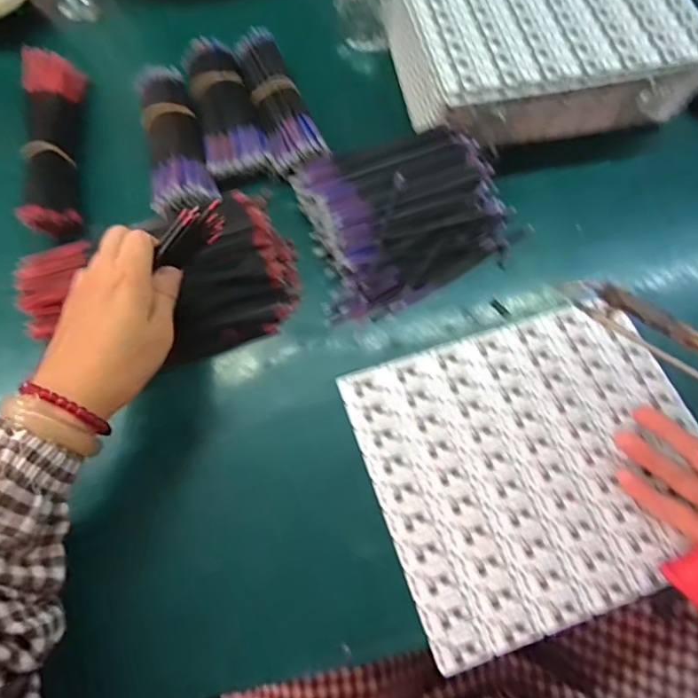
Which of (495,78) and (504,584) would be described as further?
(495,78)

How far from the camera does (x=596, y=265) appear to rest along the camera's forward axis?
0.46m

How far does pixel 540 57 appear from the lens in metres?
0.43

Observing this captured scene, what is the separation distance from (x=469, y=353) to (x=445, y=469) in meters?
0.09

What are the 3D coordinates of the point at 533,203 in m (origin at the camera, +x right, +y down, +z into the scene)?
(0.165, -0.133, 0.473)

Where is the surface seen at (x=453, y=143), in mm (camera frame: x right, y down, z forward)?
(90, -179, 445)

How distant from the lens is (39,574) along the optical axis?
10.79 inches

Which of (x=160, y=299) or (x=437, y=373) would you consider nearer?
(x=160, y=299)

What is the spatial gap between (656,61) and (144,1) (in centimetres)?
53.2

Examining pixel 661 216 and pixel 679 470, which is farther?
pixel 661 216

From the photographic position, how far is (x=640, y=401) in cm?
41.6

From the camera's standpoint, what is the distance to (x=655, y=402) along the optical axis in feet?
1.37

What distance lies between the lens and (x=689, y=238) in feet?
1.54

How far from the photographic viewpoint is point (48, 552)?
11.34 inches

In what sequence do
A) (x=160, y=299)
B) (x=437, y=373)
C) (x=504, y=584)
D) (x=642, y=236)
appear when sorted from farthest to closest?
(x=642, y=236)
(x=437, y=373)
(x=504, y=584)
(x=160, y=299)

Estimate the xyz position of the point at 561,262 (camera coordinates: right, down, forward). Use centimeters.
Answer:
(18.2, -7.6, 45.7)

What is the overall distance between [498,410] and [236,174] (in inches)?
11.82

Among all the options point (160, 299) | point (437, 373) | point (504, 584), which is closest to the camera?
point (160, 299)

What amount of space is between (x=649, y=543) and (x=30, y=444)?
0.39 meters

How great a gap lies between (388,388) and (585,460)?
0.489 feet

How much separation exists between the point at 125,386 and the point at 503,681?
1.273ft

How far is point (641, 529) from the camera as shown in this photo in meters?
0.39

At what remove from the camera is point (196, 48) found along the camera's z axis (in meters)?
0.48
